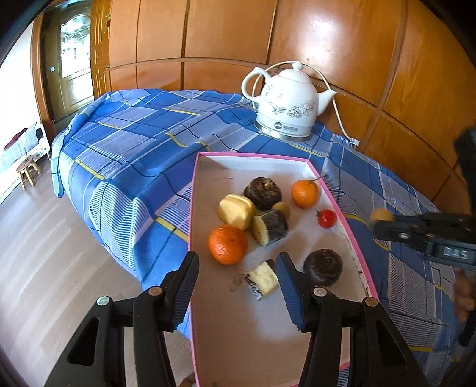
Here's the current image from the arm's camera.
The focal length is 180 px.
(1) If a tape measure were stretched from the orange at (227, 241) to the red cherry tomato at (326, 216), which way would it unroll in the image, right or left? Answer in JSON.
Solution: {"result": "right"}
(2) Which vertical rule-of-thirds line is the blue checked cloth at (123, 163) farther from: right or left? Answer in JSON.
Solution: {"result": "right"}
(3) To drag the red cherry tomato at (326, 216) toward the middle of the image, which side of it do you hold, left or right? Answer in JSON.
Solution: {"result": "left"}
